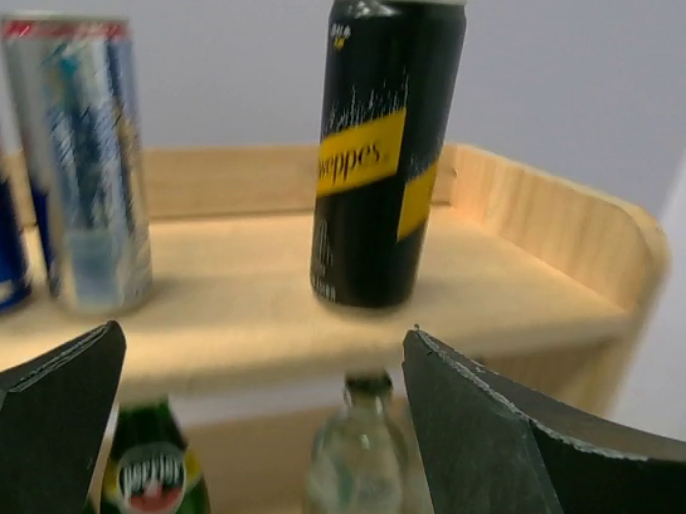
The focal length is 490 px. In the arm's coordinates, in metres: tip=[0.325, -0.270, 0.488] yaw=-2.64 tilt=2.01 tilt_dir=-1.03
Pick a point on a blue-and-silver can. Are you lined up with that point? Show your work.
Blue-and-silver can: pixel (69, 63)
Where the gripper would land if lowered straight down: (253, 461)
Offset right in the image: about -0.085 m
Offset up in the image: about 0.083 m
Image right, in the arm's axes = (cos(yaw), sin(yaw)) = (cos(-2.64), sin(-2.64)) = (-0.877, -0.481)
Image up, in the arm's axes = (-sin(yaw), cos(yaw)) = (0.481, -0.877)
Move = offset right * image right + offset up * image up = -0.085 * (-0.877, -0.481) + 0.083 * (0.481, -0.877) = (0.114, -0.032) m
Target = tip + move = (0.325, -0.270) + (0.114, -0.032) = (0.439, -0.302) m
Length of the move = sqrt(0.114^2 + (-0.032)^2) = 0.118 m
Lined up (within 0.02 m)? 0.118 >= 0.02, so no
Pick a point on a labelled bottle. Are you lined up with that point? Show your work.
Labelled bottle: pixel (155, 503)
Where the gripper would land if lowered straight down: (253, 461)
Offset right in the image: about -0.054 m
Offset up in the image: about 0.067 m, ignoring height (the point only appears below the landing spot because of the viewpoint)
Image right, in the arm's axes = (cos(yaw), sin(yaw)) = (cos(-2.64), sin(-2.64)) = (-0.877, -0.481)
Image up, in the arm's axes = (-sin(yaw), cos(yaw)) = (0.481, -0.877)
Move = offset right * image right + offset up * image up = -0.054 * (-0.877, -0.481) + 0.067 * (0.481, -0.877) = (0.080, -0.033) m
Target = tip + move = (0.325, -0.270) + (0.080, -0.033) = (0.405, -0.303) m
Length of the move = sqrt(0.080^2 + (-0.033)^2) = 0.087 m
Lined up (within 0.02 m)? 0.087 >= 0.02, so no
